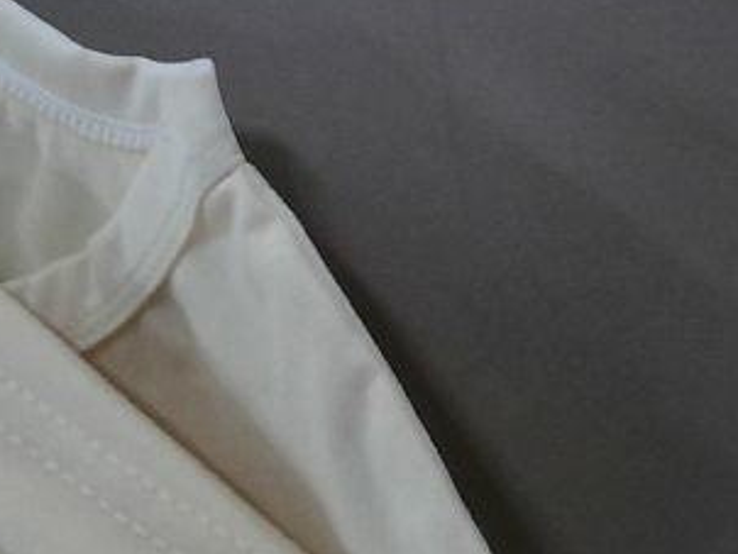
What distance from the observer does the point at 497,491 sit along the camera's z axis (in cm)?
20.0

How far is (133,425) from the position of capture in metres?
0.198

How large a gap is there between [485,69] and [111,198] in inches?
2.93

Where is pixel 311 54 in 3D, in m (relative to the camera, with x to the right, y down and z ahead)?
(-0.011, -0.041, 0.209)

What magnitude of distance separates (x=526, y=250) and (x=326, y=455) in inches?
1.95

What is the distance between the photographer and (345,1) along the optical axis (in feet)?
0.679

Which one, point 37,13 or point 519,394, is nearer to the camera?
point 519,394

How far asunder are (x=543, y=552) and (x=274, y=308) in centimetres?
6.3

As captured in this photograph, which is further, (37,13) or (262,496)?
(37,13)

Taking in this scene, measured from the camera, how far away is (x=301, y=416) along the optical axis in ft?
0.635

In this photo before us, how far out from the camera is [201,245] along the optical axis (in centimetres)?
20.4

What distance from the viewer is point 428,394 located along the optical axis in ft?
0.667

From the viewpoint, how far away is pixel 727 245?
0.188 meters

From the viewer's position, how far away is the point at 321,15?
208 millimetres

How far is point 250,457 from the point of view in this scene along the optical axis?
0.198 m

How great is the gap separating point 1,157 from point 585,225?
114 millimetres

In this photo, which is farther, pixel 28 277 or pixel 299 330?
pixel 28 277

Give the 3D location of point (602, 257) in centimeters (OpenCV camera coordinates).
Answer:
(4.1, -0.3, 19.4)

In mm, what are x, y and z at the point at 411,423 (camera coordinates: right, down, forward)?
(7, 24, 185)

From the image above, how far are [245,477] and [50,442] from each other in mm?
35

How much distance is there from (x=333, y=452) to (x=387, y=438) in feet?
0.033
